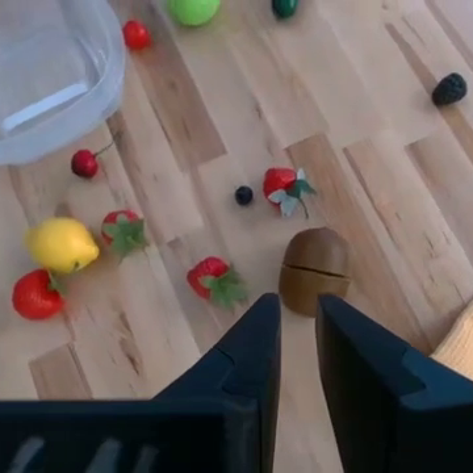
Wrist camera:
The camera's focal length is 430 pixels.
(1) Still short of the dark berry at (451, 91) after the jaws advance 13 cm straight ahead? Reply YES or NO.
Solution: YES
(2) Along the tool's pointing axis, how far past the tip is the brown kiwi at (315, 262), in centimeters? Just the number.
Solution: 17.7
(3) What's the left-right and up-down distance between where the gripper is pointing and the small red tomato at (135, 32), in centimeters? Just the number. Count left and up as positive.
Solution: (12.4, 9.6)
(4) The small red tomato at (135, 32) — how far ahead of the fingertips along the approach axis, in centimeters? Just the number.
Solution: 33.0
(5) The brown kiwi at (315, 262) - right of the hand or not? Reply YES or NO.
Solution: YES
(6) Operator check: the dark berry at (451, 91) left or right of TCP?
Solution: right
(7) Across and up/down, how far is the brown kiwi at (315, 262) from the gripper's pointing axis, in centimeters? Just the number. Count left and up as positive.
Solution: (-2.8, -6.4)
